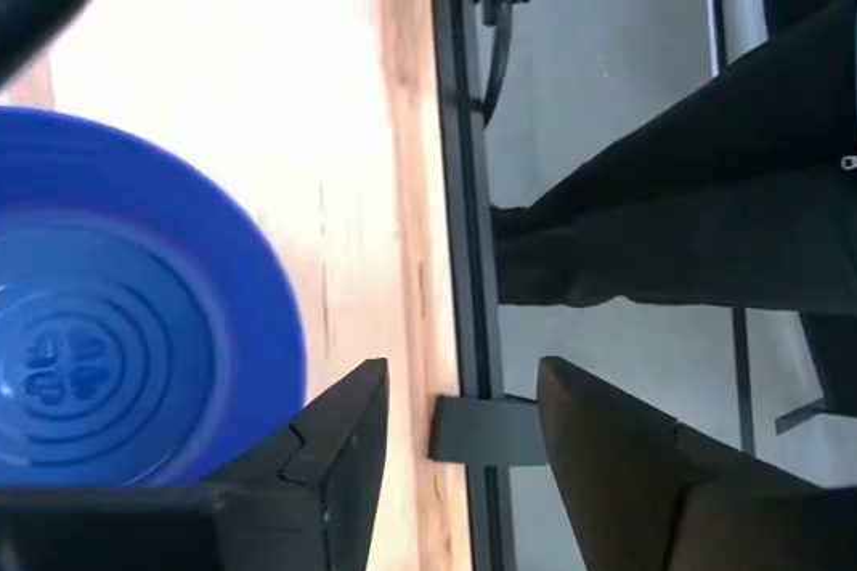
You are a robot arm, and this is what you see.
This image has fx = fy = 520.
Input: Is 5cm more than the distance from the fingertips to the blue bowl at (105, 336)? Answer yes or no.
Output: no
